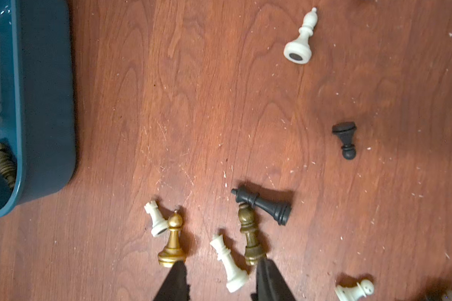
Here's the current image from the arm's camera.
(1) In which lateral direction, left or right, does the gold pawn at (172, 242) sit relative to the gripper? Tell me briefly.
Solution: left
(2) How far must the end effector move forward until its tips are level with the gold pawn at (172, 242)? [inches] Answer in a sentence.
Solution: I'd say 3.7 inches.
